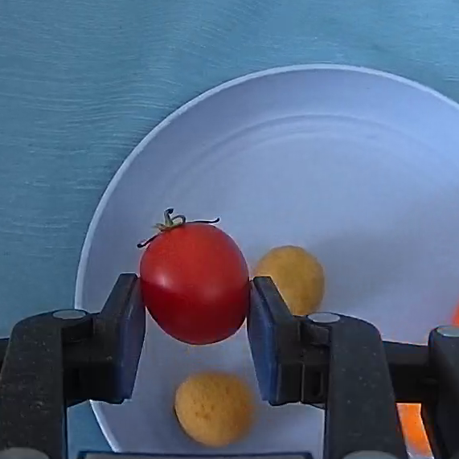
<question>Someone sharing the camera's viewpoint is told to glance toward the plate near x=360, y=168. With 12 o'clock straight ahead, should they glance nearer 3 o'clock or 9 o'clock?
A) 3 o'clock B) 9 o'clock</question>
<answer>A) 3 o'clock</answer>
<question>For a person standing where the camera is and facing the same way, which hand, left or right, is farther from the plate near x=360, y=168?
A) right B) left</question>
<answer>B) left</answer>
